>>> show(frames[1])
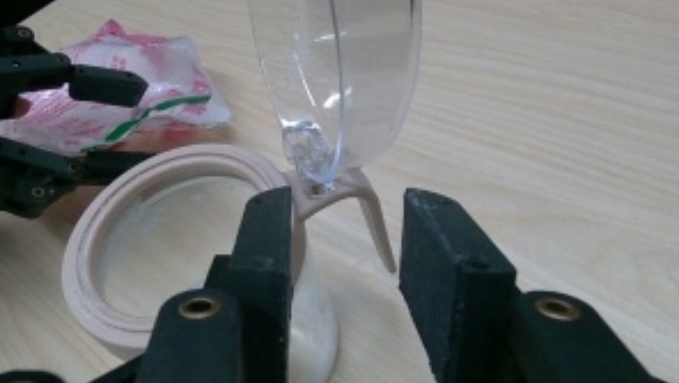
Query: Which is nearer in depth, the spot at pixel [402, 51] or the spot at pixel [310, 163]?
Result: the spot at pixel [402, 51]
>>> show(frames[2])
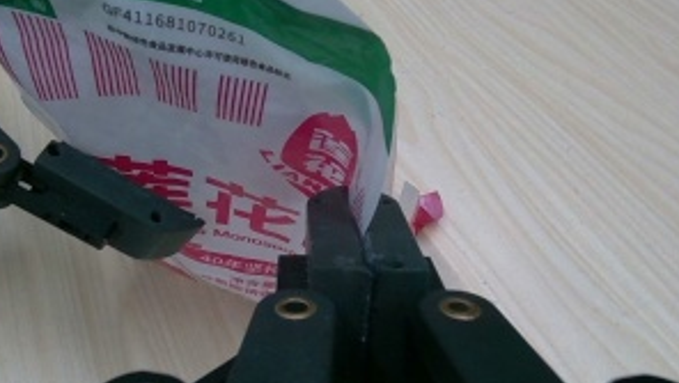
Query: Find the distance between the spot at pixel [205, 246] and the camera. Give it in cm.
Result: 15.6 cm
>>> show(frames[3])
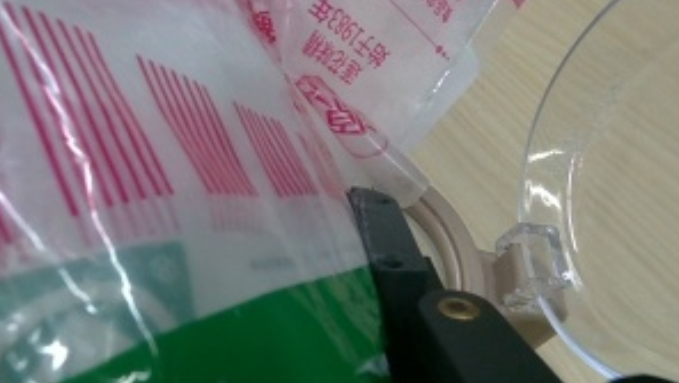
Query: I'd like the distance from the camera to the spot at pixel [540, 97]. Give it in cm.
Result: 31.0 cm
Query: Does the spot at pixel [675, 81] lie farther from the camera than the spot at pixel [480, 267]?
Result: yes
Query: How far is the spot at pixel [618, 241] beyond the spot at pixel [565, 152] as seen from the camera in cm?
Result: 12.9 cm
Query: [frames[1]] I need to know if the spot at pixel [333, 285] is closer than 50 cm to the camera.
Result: yes
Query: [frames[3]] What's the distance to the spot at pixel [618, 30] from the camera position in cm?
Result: 11.5 cm
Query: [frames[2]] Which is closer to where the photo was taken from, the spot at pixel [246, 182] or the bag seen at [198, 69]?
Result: the bag seen at [198, 69]
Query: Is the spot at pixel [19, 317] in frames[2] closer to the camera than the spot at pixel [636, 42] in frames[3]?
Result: no
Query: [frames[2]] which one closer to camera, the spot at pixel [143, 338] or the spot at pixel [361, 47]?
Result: the spot at pixel [361, 47]
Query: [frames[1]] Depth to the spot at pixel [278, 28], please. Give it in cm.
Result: 15.6 cm
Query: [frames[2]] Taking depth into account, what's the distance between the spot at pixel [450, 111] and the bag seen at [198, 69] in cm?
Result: 22.4 cm
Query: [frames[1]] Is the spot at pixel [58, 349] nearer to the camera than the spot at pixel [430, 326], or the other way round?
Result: the spot at pixel [430, 326]
